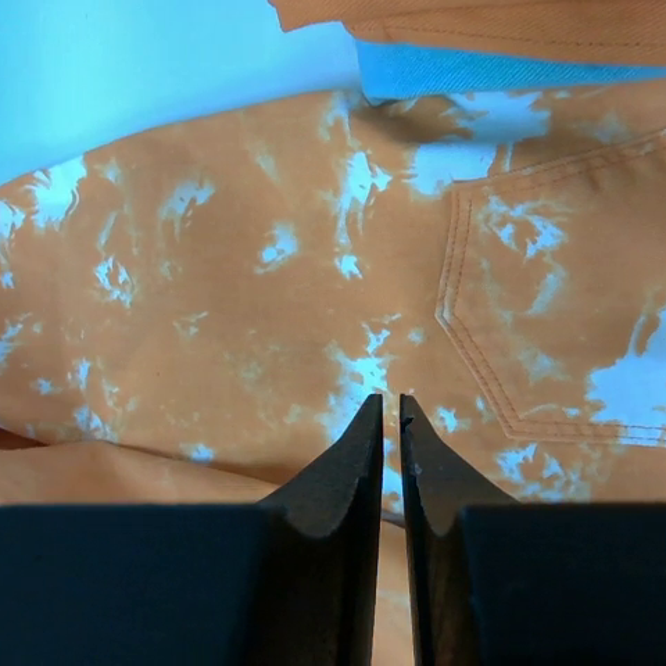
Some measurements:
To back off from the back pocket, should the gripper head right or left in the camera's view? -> Left
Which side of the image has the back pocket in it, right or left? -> Right
